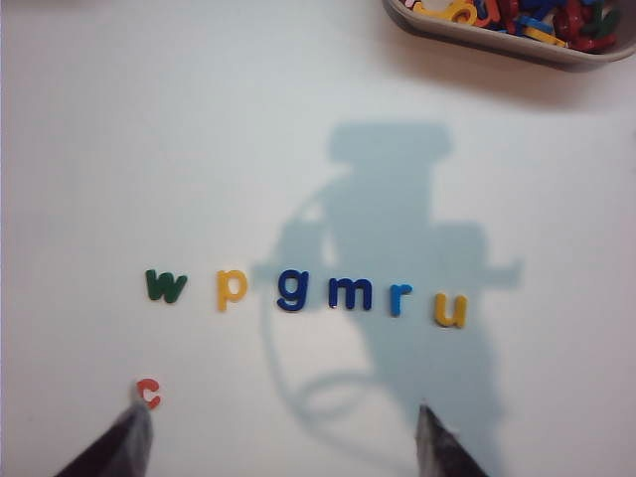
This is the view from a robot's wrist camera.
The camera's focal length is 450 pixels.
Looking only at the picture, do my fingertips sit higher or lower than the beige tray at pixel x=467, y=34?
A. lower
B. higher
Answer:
A
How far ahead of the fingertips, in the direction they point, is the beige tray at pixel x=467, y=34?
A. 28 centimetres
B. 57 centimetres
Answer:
A
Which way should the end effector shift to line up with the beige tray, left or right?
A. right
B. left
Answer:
A
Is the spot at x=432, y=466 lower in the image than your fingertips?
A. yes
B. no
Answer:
A
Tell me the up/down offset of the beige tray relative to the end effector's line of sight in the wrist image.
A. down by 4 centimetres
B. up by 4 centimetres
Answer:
B
